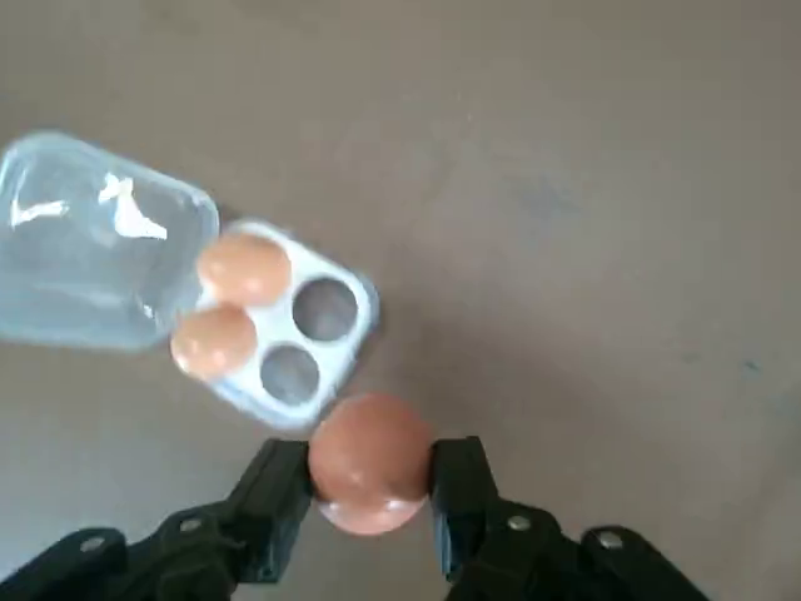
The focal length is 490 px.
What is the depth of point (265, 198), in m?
0.31
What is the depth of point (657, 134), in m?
0.27
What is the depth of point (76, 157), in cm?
22.7
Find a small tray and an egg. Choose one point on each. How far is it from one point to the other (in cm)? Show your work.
Small tray: pixel (344, 328), depth ≈ 30.9 cm
Egg: pixel (371, 460), depth ≈ 12.3 cm
Offset across the image ≈ 3.8 cm
Depth offset = 30.9 - 12.3 = 18.6 cm
Distance = sqrt(offset across the image^2 + depth offset^2) = sqrt(3.8^2 + 18.6^2) = 19.0 cm
